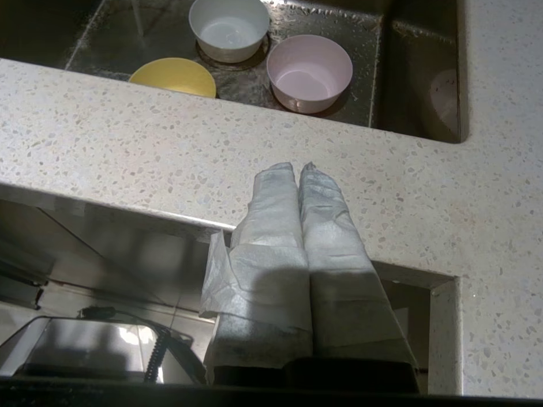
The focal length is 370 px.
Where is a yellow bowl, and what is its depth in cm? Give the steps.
Position in the image: (173, 76)
Edge pixels: (140, 67), (214, 81)
Apparent size = √((214 - 140)² + (81 - 67)²) = 75 px
Physical size ≈ 10.8 cm
Distance = focal length × physical size / apparent size = 370 × 10.8 / 75 = 53.3 cm
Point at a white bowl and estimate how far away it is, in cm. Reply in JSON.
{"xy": [228, 25], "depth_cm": 61.3}
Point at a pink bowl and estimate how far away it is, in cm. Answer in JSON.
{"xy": [309, 72], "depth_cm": 56.6}
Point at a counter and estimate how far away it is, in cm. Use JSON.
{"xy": [118, 142], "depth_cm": 26.3}
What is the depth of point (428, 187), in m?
0.26
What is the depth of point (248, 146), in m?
0.27
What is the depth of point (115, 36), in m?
0.61
